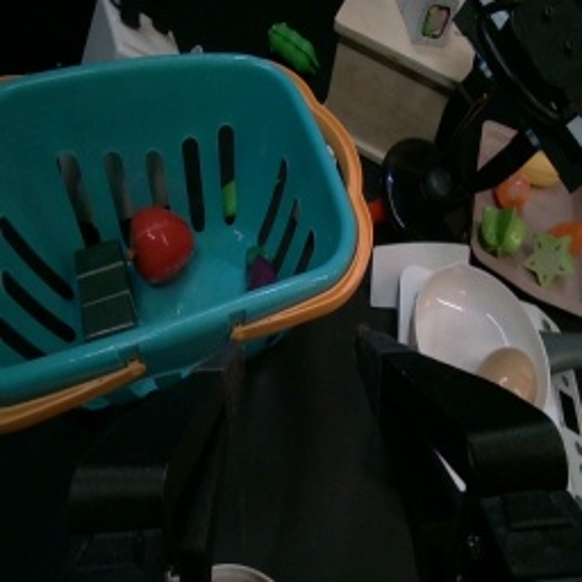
depth of the teal basket located at (160, 205)
Roughly is fine. If it isn't there, say 'n/a'.
Answer: About 13 in
How far does pixel (469, 346) lie from the point of view of this shot? Roughly is fine.
Answer: About 12 in
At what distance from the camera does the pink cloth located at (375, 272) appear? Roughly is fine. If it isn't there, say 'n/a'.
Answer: n/a
Between pixel (180, 353) and pixel (494, 319), which is further from where the shot was taken?
Answer: Pixel (494, 319)
